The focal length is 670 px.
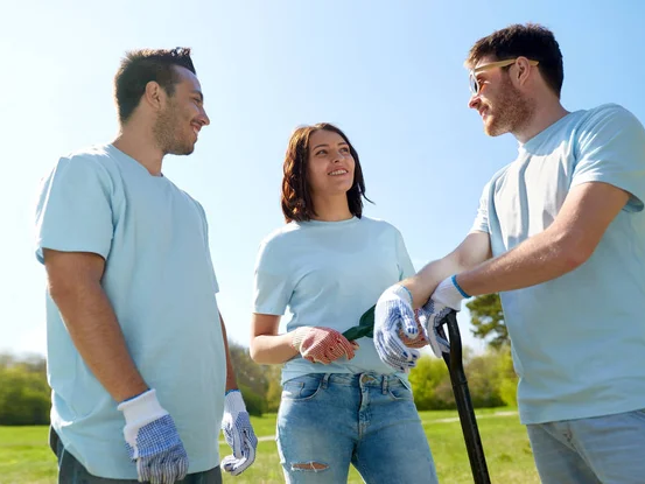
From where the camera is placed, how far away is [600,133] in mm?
2140

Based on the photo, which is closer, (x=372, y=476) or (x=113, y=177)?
(x=113, y=177)

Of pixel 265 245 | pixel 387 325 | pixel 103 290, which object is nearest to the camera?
pixel 103 290

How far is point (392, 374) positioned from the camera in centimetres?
277

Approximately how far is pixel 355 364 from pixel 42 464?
14.6 m

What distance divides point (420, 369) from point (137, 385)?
1789 cm

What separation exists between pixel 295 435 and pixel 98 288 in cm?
109

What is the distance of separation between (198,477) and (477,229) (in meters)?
1.40

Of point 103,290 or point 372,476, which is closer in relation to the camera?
point 103,290

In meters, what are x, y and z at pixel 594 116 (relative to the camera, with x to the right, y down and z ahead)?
(0.91, -0.42, 2.22)

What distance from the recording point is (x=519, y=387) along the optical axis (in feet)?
7.87

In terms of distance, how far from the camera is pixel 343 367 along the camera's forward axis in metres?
2.72

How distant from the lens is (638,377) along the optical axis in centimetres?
206

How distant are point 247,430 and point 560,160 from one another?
5.02ft

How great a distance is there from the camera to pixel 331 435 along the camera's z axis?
2.62 m

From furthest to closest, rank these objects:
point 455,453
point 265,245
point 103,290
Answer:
point 455,453 → point 265,245 → point 103,290

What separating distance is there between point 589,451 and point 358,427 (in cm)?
90

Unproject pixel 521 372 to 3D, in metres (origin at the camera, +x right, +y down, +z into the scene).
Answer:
(0.70, 0.46, 2.35)

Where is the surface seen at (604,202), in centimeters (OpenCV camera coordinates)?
(86, -12, 204)

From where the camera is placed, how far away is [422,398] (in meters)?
19.3

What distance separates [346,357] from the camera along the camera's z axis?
2.66 m

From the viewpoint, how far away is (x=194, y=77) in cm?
255

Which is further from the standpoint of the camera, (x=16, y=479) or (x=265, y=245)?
(x=16, y=479)
